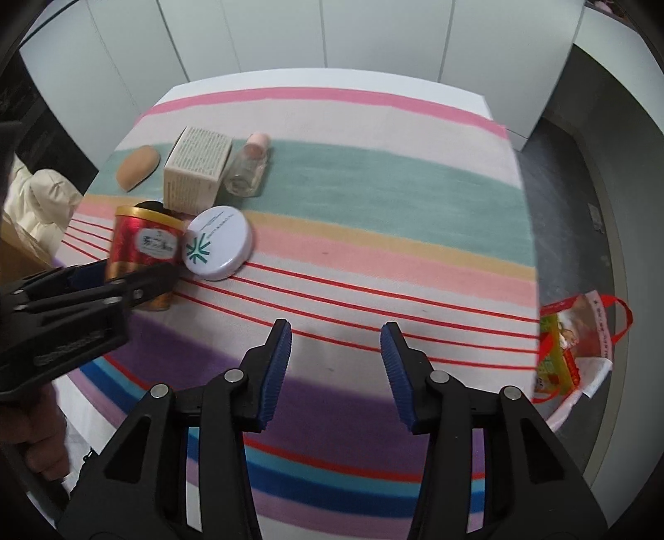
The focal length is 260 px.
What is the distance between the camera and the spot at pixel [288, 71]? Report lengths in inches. I'd estimate 11.7 inches.
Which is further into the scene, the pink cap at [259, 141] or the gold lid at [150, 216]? The pink cap, it's more distant.
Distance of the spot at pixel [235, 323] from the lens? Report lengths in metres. Roughly 0.159 metres from the viewpoint.
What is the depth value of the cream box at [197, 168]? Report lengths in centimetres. It's about 14.9 centimetres away.
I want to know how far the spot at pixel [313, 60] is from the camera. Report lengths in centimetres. 83.8 centimetres from the camera.
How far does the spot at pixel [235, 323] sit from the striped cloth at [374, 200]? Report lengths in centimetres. That's roughly 13.6 centimetres.
